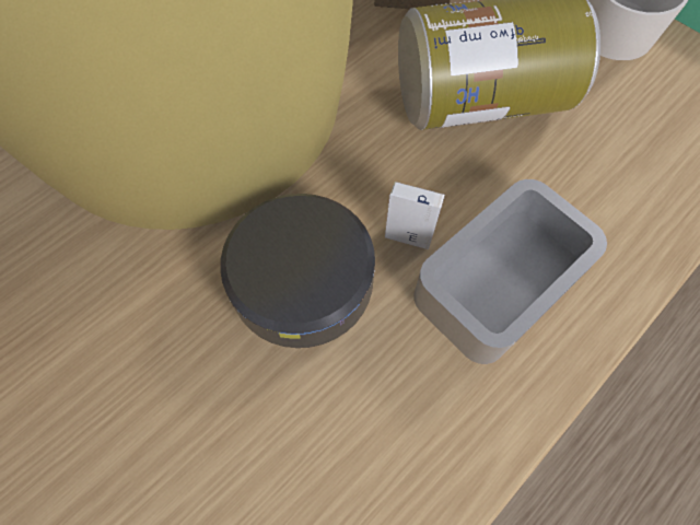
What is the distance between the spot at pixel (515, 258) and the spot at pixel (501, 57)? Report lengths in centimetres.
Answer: 11.8 centimeters.
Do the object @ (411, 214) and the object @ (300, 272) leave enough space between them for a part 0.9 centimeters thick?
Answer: Yes.
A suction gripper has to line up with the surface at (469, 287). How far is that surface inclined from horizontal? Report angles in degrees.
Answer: 0°.
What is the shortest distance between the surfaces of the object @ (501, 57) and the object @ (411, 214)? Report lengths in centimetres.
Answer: 6.1 centimeters.
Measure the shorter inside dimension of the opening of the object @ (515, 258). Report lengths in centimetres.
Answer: 4.8 centimeters.
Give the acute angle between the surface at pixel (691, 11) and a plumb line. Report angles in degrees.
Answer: 0°.
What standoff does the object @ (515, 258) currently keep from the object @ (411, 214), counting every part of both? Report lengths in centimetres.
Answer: 1.2 centimeters.
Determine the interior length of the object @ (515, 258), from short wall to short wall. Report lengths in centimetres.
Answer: 8.4 centimeters.
